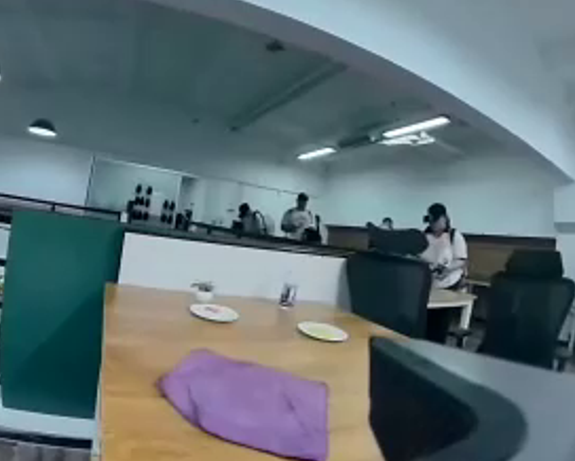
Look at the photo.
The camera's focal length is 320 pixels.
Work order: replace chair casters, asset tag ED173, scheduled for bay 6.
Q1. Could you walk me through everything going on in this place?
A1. A wooden table in the foreground holds a crumpled purple cloth, two small plates and a couple of small items near a low white partition. Black office chairs stand around it, and a green panel is on the left. Several people are in the background of the room, under ceiling lights.

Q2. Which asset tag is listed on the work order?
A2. ED173

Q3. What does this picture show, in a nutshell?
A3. It shows an office-like room with a purple cloth and two plates on a wooden table, black chairs nearby and people in the background.

Q4. Estimate the distance from the camera to the spot at 366,254. In m, please.
A4. 1.67 metres.

Q5. Tell me the distance from the viewpoint to the spot at 144,15. In m, please.
A5. 2.91 metres.

Q6. What's the camera depth reading for the towel near 248,407, in m?
A6. 0.52 metres.

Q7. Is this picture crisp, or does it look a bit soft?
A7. It looks soft and slightly blurry, with little fine detail.

